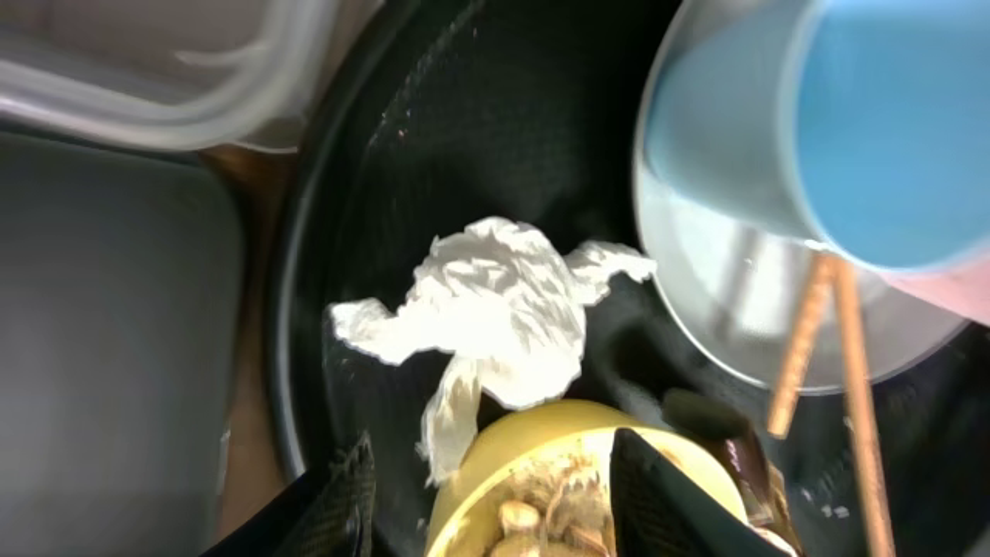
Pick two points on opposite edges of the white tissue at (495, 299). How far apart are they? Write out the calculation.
True size ≈ 5.9 cm
Edges: (455, 236), (558, 396)
Size in pixels = √((558 − 455)² + (396 − 236)²) = 190 px
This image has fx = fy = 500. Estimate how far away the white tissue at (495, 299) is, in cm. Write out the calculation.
Distance = focal length × true size / size in pixels = 500 × 5.9 / 190 = 15.5 cm
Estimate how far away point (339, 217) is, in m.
0.169
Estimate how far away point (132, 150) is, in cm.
15.3
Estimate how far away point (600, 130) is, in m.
0.185
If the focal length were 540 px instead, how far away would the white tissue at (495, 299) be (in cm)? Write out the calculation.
Distance = focal length × true size / size in pixels = 540 × 5.9 / 190 = 16.8 cm
